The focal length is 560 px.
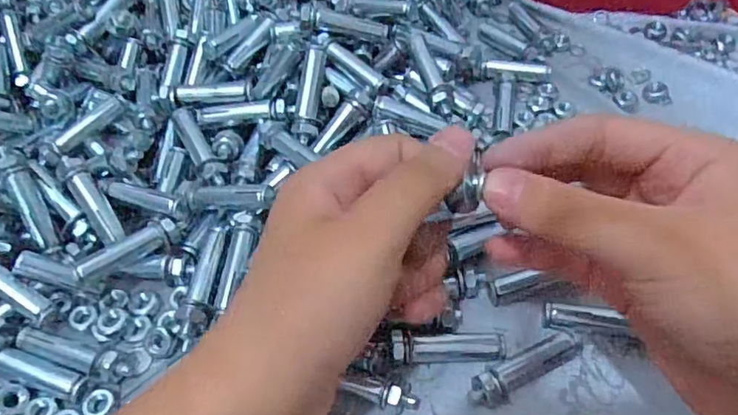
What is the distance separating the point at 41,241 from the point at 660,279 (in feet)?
0.876

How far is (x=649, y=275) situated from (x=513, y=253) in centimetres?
5.2

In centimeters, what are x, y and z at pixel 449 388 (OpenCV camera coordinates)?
(3.5, 7.9, 24.3)

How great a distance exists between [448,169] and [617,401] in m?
0.134

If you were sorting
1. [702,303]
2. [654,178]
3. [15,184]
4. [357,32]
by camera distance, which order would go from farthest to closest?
1. [357,32]
2. [15,184]
3. [654,178]
4. [702,303]

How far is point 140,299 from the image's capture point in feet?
0.883

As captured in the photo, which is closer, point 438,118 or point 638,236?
point 638,236

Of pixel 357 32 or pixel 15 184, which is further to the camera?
pixel 357 32

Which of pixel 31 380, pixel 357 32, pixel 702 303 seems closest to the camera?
pixel 702 303

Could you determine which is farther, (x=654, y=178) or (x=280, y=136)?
(x=280, y=136)

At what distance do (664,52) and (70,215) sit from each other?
14.72 inches

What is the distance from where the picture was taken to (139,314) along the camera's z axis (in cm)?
26.7

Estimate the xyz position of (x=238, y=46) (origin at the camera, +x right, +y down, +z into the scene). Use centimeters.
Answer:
(-7.9, -9.7, 34.0)

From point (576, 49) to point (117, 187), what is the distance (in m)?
0.305

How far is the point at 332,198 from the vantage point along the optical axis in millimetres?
192

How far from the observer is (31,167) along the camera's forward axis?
0.278m

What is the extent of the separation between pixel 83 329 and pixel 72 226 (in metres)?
0.051

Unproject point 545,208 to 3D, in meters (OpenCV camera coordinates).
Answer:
(0.056, 0.000, 0.178)

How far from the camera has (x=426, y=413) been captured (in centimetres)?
23.7

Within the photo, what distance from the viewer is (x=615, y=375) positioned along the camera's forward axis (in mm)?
245

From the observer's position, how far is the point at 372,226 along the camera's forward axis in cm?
18.0

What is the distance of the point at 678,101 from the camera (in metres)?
0.352

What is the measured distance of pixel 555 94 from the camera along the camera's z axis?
1.163 ft
